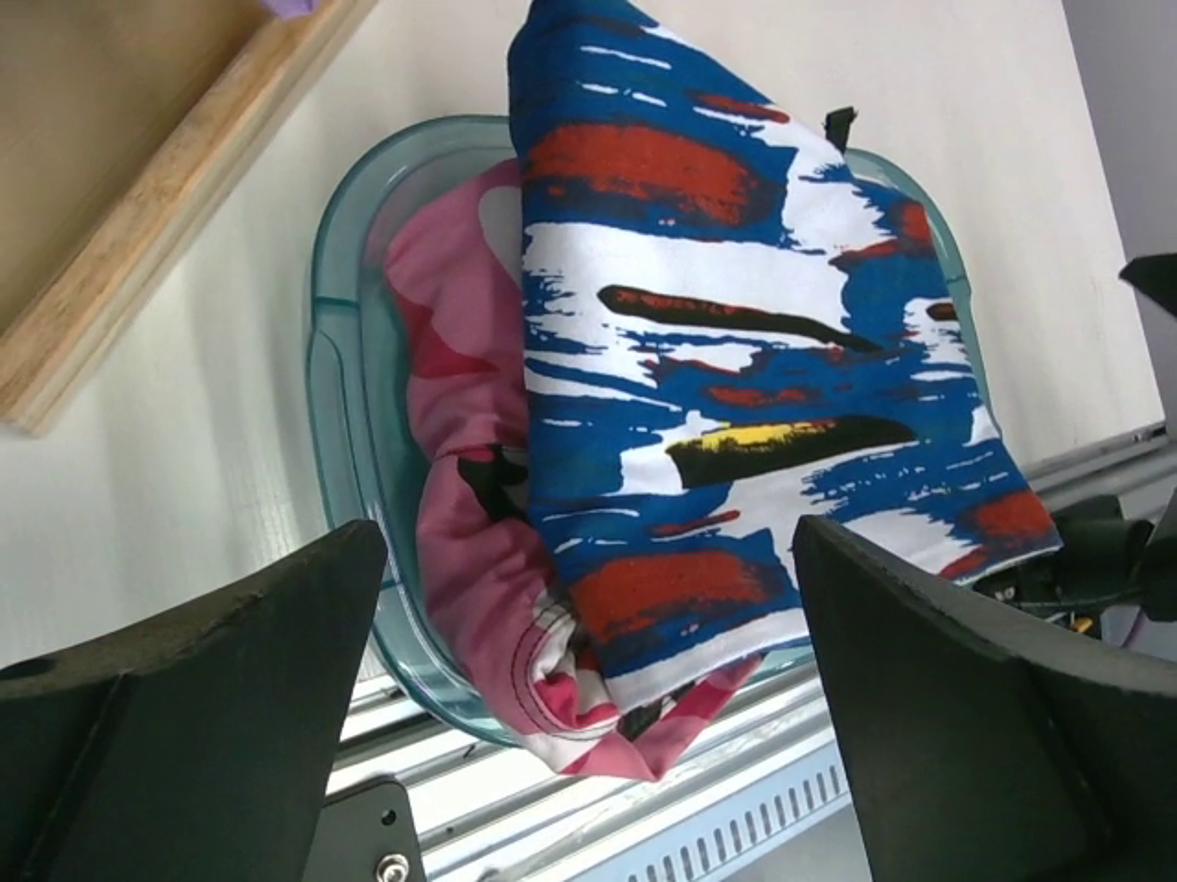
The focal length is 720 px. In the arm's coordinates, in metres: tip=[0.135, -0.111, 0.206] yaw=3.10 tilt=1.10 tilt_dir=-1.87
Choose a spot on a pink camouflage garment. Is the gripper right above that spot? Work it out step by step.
Pink camouflage garment: at (451, 478)
Spot straight below the gripper: (415, 545)
Offset right in the image ~ 0.012 m
Offset up in the image ~ 0.027 m
Image right, in the arm's axes = (cos(yaw), sin(yaw)) = (cos(3.10), sin(3.10)) = (-0.999, 0.042)
Image up, in the arm's axes = (-sin(yaw), cos(yaw)) = (-0.042, -0.999)
Move = offset right * image right + offset up * image up = 0.012 * (-0.999, 0.042) + 0.027 * (-0.042, -0.999) = (-0.013, -0.026) m
New position = tip + move = (0.135, -0.111) + (-0.013, -0.026) = (0.122, -0.137) m
Length of the move = sqrt((-0.013)**2 + (-0.026)**2) = 0.029 m
Lined up (within 0.02 m)? 0.029 >= 0.02, so no
